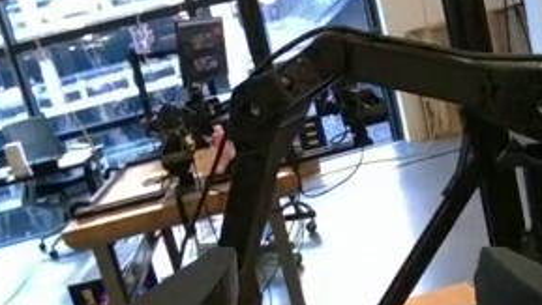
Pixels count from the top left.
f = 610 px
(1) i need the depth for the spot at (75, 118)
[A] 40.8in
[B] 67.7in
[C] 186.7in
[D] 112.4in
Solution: [C] 186.7in
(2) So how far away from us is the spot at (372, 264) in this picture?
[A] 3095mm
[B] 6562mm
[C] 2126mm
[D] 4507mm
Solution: [A] 3095mm
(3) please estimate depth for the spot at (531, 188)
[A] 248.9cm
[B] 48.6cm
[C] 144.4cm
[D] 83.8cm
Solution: [B] 48.6cm
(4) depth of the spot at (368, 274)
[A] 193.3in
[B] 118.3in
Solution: [B] 118.3in
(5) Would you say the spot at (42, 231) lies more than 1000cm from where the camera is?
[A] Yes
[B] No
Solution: [B] No
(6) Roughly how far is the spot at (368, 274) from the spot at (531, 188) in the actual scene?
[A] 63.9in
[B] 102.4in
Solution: [B] 102.4in
